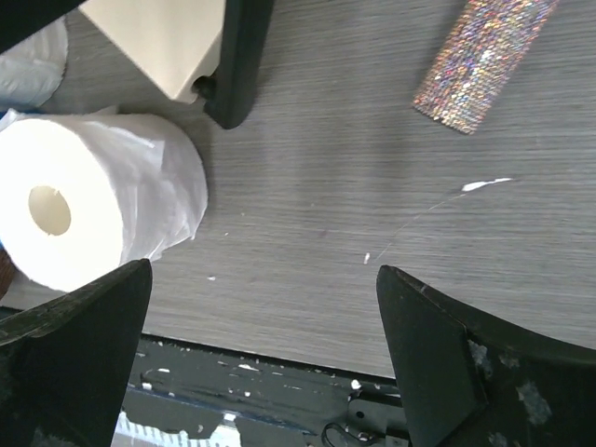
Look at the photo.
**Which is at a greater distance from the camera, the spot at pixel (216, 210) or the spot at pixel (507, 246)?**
The more distant is the spot at pixel (216, 210).

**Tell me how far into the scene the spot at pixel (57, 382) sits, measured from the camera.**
3 inches from the camera.

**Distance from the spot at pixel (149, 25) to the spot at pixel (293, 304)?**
Looks like 9 inches.

